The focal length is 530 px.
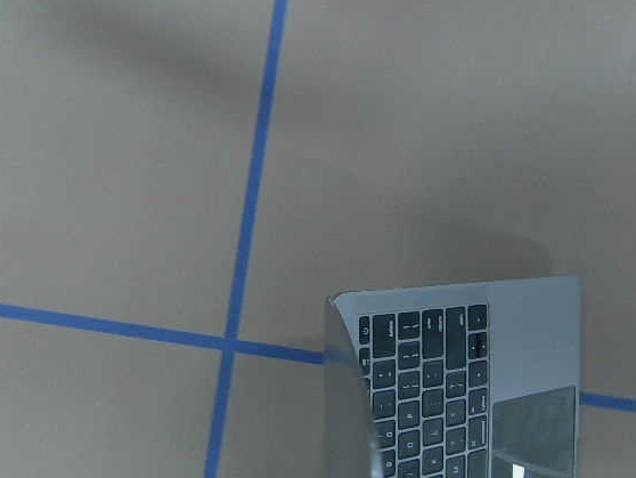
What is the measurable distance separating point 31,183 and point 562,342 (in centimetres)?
44.0

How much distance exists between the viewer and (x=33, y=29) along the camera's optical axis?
1.381 ft

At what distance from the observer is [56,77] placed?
1.382 ft

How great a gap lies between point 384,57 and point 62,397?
372mm

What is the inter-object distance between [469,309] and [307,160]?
171 mm

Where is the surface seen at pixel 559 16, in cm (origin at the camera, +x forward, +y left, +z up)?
(42.4, -19.5, 18.0)

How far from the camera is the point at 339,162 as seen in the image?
0.421 m

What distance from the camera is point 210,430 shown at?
42.2 centimetres

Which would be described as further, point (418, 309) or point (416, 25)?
point (416, 25)

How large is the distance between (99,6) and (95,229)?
179 millimetres

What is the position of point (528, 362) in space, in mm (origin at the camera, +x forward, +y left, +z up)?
(414, -165, -96)

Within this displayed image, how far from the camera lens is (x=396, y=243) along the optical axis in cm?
42.2

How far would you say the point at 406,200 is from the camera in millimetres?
421

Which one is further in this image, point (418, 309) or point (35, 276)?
point (35, 276)

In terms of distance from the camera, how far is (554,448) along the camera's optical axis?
419mm

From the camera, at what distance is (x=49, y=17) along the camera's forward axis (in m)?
0.421

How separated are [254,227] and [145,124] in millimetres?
119

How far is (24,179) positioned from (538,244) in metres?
0.413

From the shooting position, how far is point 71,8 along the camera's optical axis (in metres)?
0.421

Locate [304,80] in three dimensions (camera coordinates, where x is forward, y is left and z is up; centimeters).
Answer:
(42.2, 1.0, 12.7)

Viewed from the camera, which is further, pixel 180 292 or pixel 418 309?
pixel 180 292
